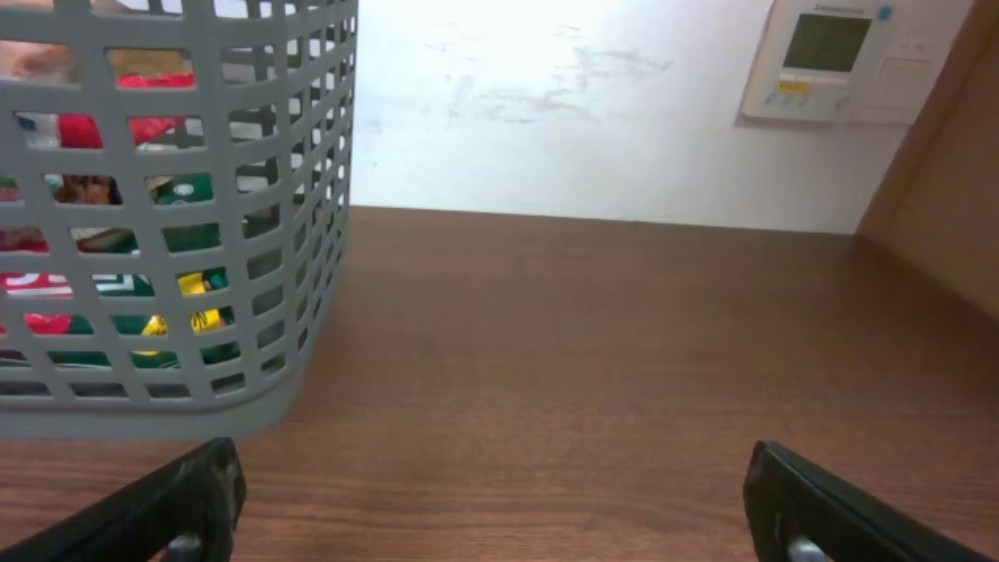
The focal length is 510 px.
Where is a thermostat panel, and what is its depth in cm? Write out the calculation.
Pixel: (828, 60)
Opposite edges: (756, 61), (945, 61)
Size in the image = 945 - 756 = 189 px
True size: about 21.5 cm
Distance from the camera = focal length * true size / size in the image = 510 * 21.5 / 189 = 58.0 cm
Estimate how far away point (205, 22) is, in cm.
16.6
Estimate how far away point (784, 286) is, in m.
0.53
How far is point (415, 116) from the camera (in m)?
0.57
